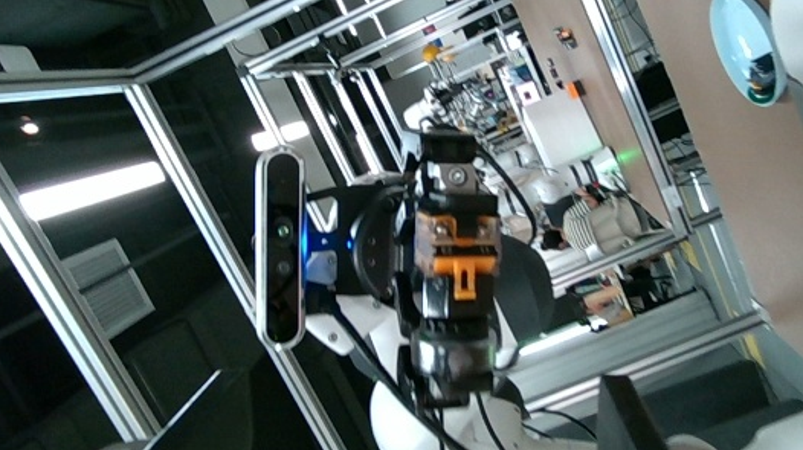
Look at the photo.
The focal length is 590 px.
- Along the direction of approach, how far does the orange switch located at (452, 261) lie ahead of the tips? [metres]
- 0.074 meters
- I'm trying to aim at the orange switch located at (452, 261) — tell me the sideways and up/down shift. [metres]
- Right by 0.005 meters / up by 0.016 meters
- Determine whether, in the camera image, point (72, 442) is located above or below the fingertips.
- Below
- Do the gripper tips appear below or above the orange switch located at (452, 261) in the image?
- Below
